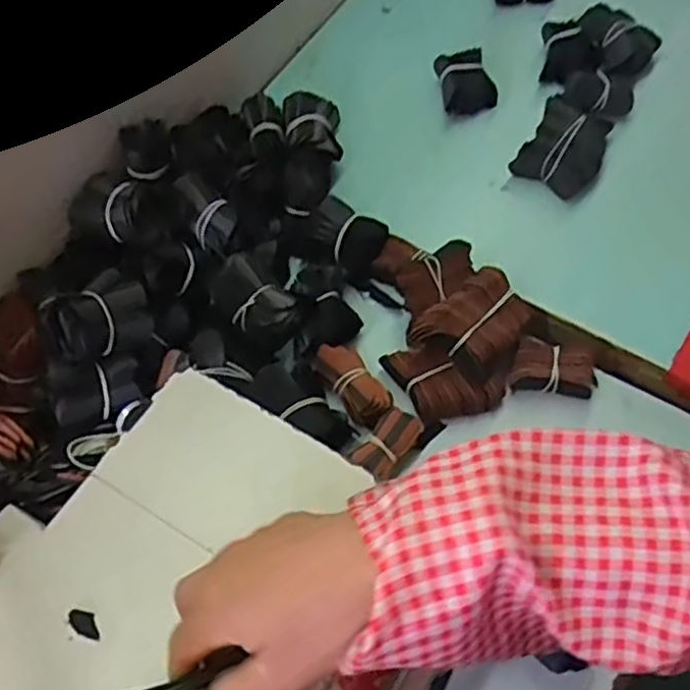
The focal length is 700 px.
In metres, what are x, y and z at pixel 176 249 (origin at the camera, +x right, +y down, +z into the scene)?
(-0.138, -0.077, 0.598)

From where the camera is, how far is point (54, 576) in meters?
0.400

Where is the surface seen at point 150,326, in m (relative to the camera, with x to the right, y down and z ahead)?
(-0.154, -0.014, 0.572)

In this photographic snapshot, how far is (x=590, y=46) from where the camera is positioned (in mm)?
697

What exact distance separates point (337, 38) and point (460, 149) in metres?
0.190

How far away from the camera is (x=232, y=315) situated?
0.572 meters

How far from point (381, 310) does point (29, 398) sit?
0.298 m

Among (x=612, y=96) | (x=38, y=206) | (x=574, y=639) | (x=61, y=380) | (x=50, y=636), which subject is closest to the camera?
(x=574, y=639)

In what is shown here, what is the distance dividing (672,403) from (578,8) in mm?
429

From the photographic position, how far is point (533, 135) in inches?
26.39

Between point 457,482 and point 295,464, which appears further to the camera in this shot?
point 295,464

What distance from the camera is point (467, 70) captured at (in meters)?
0.700

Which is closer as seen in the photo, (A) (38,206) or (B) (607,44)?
(A) (38,206)

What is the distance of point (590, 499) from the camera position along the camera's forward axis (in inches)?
11.43

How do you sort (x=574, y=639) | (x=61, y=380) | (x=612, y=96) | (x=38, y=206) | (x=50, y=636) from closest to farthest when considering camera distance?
(x=574, y=639)
(x=50, y=636)
(x=61, y=380)
(x=38, y=206)
(x=612, y=96)

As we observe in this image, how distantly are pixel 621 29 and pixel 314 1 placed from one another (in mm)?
321

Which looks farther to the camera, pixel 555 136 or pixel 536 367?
pixel 555 136

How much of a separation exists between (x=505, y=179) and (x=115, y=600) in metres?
0.501

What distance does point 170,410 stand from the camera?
44.7cm

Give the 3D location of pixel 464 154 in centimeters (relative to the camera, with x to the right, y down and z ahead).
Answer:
(11.9, -18.7, 71.3)

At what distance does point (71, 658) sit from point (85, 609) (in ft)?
0.088

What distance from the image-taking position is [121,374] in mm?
562

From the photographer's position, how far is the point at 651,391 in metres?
0.584
